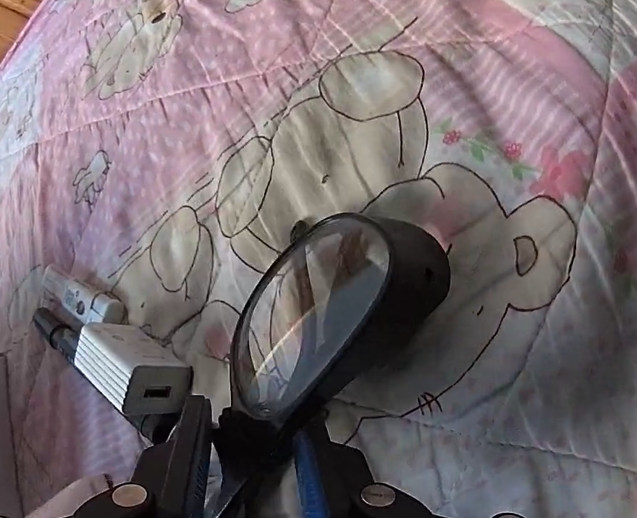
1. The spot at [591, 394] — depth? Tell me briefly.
Approximately 96 mm.
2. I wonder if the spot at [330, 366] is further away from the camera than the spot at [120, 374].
No.
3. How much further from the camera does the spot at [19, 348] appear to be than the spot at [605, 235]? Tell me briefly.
That's about 150 mm.
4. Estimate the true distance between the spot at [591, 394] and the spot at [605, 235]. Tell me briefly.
I'd say 41 mm.
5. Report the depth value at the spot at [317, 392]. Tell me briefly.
Close to 108 mm.
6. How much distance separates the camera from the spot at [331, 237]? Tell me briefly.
Around 118 mm.
